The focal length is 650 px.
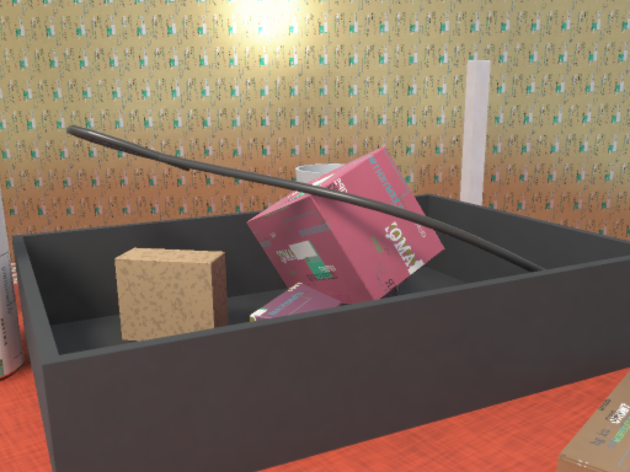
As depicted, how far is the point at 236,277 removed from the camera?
1.853 feet

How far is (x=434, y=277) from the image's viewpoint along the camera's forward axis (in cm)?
62.0

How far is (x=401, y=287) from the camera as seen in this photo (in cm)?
59.1

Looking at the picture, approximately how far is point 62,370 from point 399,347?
0.540 ft

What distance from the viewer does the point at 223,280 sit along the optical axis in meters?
0.469

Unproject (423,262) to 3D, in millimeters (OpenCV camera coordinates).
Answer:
(68, 17, 411)

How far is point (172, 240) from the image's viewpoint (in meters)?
0.533

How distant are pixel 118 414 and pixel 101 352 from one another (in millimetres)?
29

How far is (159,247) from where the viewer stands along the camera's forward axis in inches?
20.81

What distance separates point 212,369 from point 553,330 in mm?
210

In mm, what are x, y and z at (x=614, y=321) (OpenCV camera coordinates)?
(188, 54, 411)

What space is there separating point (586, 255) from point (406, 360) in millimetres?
208

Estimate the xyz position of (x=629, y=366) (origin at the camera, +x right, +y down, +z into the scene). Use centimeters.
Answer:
(20.6, 8.6, 42.7)

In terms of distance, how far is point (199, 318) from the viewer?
454 mm

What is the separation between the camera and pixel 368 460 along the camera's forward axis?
322 millimetres

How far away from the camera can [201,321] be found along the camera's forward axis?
0.454 metres
